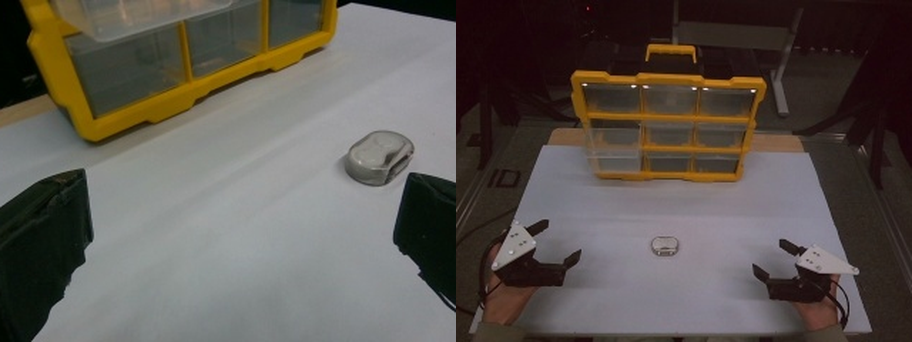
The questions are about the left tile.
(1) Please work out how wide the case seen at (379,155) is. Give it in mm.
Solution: 43
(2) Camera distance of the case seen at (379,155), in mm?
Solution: 261
